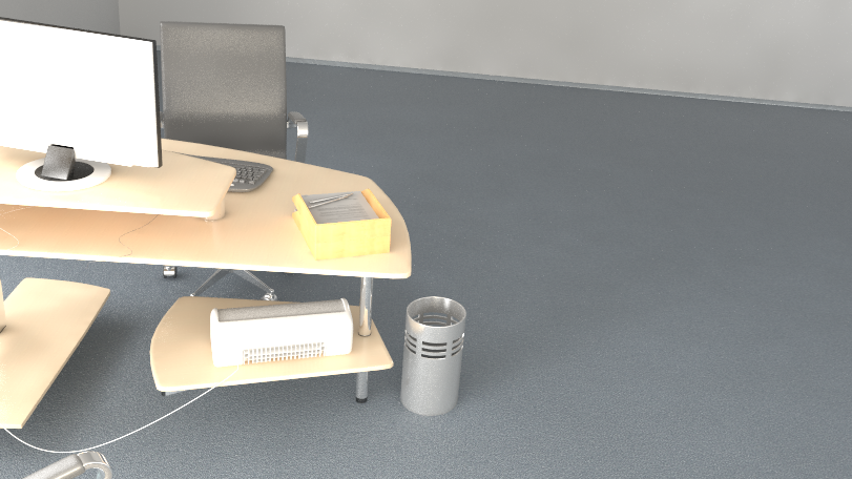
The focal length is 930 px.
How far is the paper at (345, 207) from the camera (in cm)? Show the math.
Edges: (302, 196), (378, 219)
Actual size ≈ 24.7 cm
Size in pixels = √((378 − 302)² + (219 − 196)²) = 79 px
Distance = focal length × actual size / size in pixels = 930 × 24.7 / 79 = 290.8 cm
